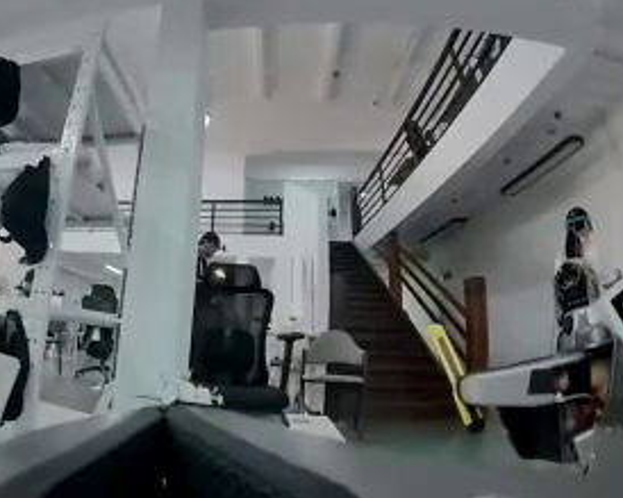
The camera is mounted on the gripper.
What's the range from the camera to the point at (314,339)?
roughly 124.9 inches
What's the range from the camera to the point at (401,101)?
roughly 254.6 inches
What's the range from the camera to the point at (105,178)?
roughly 39.1 inches
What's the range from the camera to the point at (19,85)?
roughly 29.3 inches
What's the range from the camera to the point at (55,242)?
roughly 26.3 inches
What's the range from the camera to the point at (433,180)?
roughly 168.9 inches
